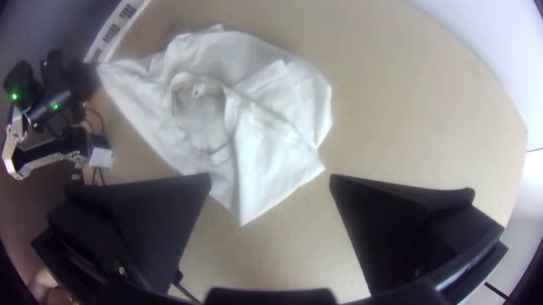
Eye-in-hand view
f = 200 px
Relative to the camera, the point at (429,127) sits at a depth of 23 cm.
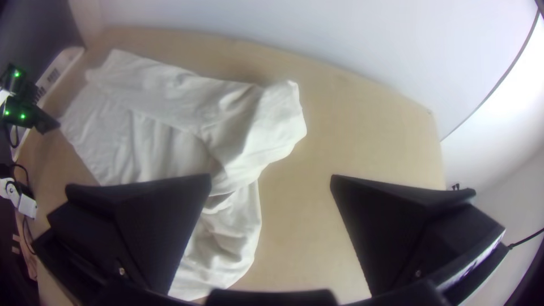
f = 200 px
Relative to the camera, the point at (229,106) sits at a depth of 32 cm.
